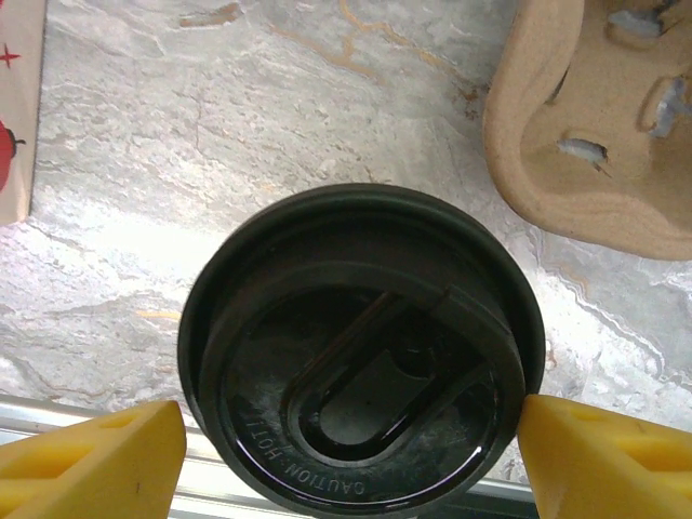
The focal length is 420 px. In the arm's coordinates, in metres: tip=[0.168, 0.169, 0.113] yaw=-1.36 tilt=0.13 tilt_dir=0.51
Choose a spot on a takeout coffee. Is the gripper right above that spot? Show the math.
Takeout coffee: pixel (356, 346)
Going straight down, the gripper lands at: (352, 419)
Error right in the image ≈ 0.001 m
Error up in the image ≈ 0.021 m
Image right, in the arm's axes = (cos(yaw), sin(yaw)) = (cos(-1.36), sin(-1.36)) = (0.209, -0.978)
Image up, in the arm's axes = (-sin(yaw), cos(yaw)) = (0.978, 0.209)
Move = error right × image right + error up × image up = 0.001 × (0.209, -0.978) + 0.021 × (0.978, 0.209) = (0.021, 0.003) m
Goal = tip + move = (0.168, 0.169) + (0.021, 0.003) = (0.189, 0.172) m
Length of the move = √(0.021² + 0.003²) = 0.021 m
Lined up (within 0.02 m)? 0.021 ≥ 0.02, so no
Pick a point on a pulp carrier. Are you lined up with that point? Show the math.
Pulp carrier: pixel (606, 119)
Going straight down, the gripper lands at: (352, 419)
Error right in the image ≈ 0.099 m
Error up in the image ≈ 0.062 m
Image right, in the arm's axes = (cos(yaw), sin(yaw)) = (cos(-1.36), sin(-1.36)) = (0.209, -0.978)
Image up, in the arm's axes = (-sin(yaw), cos(yaw)) = (0.978, 0.209)
Move = error right × image right + error up × image up = 0.099 × (0.209, -0.978) + 0.062 × (0.978, 0.209) = (0.081, -0.084) m
Goal = tip + move = (0.168, 0.169) + (0.081, -0.084) = (0.249, 0.085) m
Length of the move = √(0.081² + (-0.084)²) = 0.117 m
Lined up (within 0.02 m)? 0.117 ≥ 0.02, so no
